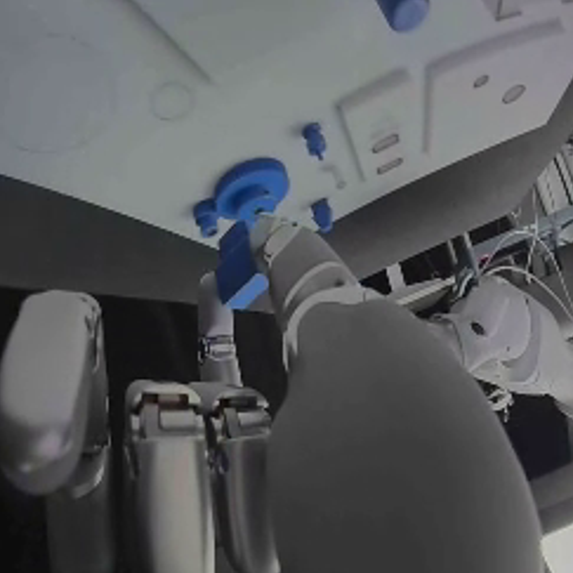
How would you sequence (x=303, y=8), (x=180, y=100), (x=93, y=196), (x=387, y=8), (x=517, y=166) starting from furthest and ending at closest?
(x=517, y=166), (x=93, y=196), (x=180, y=100), (x=303, y=8), (x=387, y=8)

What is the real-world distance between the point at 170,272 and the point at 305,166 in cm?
18.3

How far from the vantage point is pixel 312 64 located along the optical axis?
6.47 inches

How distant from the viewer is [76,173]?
162mm

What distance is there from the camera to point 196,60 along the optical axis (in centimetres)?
12.7

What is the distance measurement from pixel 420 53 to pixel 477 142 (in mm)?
163

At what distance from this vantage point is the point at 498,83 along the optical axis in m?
0.200

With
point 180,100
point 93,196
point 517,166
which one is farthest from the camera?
point 517,166

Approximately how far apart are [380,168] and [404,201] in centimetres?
14.4

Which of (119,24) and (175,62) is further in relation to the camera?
(175,62)

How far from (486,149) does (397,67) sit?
0.741 feet

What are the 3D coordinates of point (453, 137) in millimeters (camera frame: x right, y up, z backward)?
(156, 117, -270)

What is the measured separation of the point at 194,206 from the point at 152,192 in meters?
0.041

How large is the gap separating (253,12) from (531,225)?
157.6 centimetres

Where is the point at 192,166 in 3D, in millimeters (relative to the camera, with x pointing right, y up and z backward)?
(-63, 66, -206)

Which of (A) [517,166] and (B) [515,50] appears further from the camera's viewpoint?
(A) [517,166]

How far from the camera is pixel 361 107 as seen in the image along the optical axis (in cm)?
19.9

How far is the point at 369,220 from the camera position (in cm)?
42.6

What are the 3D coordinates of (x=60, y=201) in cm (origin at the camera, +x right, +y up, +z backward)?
(-14.9, 5.0, -17.9)

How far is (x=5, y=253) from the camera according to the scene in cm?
18.5

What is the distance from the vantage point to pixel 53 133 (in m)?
0.131

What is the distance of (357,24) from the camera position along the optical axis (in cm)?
14.6

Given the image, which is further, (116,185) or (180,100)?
(116,185)
